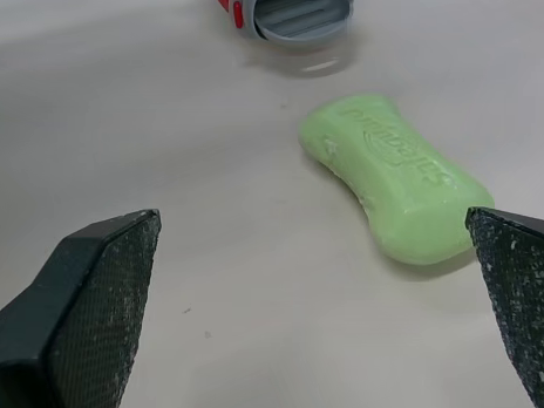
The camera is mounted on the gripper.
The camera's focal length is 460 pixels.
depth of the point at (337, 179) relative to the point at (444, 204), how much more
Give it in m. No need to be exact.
0.04m

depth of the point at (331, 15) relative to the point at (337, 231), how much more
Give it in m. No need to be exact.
0.08m

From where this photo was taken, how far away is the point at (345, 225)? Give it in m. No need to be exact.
0.19m

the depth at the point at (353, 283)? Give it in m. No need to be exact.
0.17m

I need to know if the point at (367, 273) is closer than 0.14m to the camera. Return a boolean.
false

